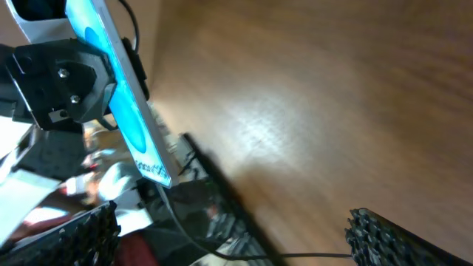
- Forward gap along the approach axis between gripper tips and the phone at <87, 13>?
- 9.3 centimetres
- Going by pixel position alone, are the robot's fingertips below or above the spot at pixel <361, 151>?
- below
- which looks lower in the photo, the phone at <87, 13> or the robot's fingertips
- the robot's fingertips
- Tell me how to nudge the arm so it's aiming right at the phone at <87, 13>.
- left 9.2 centimetres and up 7.7 centimetres
